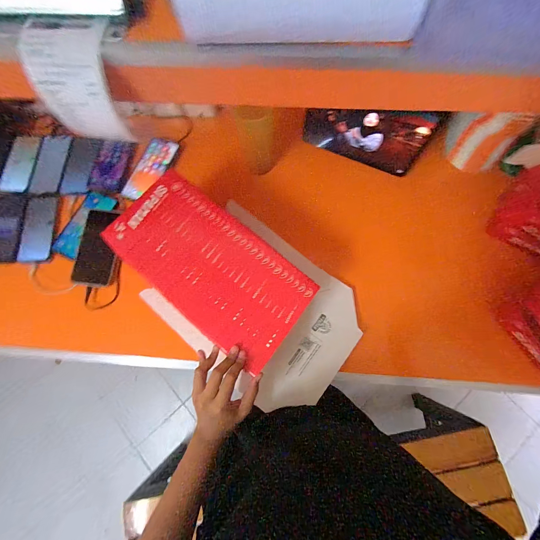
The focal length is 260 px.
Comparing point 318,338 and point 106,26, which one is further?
point 318,338

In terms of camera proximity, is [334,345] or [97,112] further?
[334,345]

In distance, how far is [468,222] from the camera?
59.0 centimetres

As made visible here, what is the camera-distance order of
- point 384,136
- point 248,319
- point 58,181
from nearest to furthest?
point 248,319 < point 384,136 < point 58,181

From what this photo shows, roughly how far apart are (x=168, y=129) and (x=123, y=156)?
12.7cm

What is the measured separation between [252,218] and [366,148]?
29.2 centimetres

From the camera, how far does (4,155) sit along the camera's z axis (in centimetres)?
62.8

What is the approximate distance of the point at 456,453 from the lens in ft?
2.86

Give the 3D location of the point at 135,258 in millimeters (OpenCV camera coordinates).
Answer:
(-228, -20, 440)

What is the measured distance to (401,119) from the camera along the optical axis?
492 millimetres

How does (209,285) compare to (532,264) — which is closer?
(209,285)

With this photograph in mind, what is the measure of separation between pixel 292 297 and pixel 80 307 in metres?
0.45

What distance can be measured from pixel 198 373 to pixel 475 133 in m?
0.72

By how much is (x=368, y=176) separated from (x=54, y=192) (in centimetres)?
73.8

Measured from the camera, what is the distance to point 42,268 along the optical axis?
571 millimetres

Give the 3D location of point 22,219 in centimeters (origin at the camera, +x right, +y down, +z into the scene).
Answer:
(-56.1, -11.6, 59.0)

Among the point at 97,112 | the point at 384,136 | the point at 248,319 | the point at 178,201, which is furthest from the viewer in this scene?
the point at 384,136

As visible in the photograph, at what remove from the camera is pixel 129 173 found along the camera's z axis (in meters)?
0.61

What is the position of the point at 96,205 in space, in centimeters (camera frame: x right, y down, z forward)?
(-39.1, -14.5, 58.5)

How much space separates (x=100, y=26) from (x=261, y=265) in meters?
0.34

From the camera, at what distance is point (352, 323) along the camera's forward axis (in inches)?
20.14

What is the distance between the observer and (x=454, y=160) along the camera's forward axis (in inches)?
23.43

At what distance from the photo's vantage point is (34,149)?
2.080 feet
